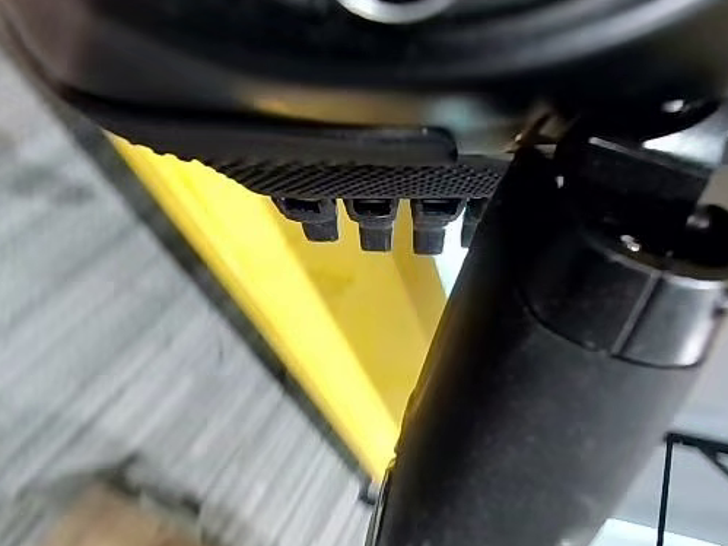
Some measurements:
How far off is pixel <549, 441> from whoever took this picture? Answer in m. Around 0.064 m.
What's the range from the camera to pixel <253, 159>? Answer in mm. That's 70 mm.
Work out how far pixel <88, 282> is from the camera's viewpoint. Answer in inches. Roughly 26.2 in from the viewpoint.
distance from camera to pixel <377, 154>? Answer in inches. That's 2.5 in.
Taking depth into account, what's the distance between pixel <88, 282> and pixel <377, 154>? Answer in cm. They're about 71.3 cm apart.
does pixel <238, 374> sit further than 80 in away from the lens nope
